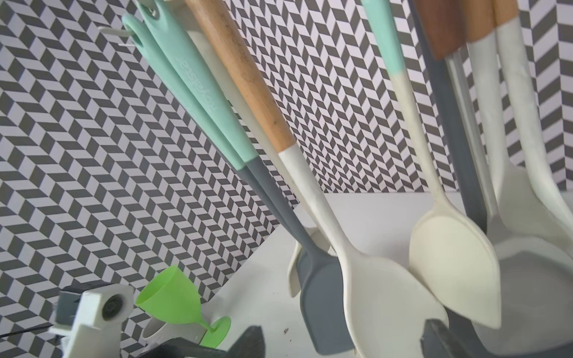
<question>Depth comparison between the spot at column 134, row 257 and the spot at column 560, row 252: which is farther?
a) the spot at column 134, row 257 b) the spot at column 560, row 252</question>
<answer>a</answer>
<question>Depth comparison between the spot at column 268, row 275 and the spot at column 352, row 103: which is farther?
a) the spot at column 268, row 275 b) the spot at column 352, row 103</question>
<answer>a</answer>
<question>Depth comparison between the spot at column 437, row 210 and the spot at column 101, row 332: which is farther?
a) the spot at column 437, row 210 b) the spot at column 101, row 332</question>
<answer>b</answer>
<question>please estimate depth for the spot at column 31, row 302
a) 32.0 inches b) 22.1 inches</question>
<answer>b</answer>
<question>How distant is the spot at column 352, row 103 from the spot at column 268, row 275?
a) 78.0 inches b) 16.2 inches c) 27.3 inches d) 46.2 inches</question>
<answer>b</answer>
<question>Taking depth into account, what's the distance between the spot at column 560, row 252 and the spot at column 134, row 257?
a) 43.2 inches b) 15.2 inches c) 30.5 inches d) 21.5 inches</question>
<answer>c</answer>
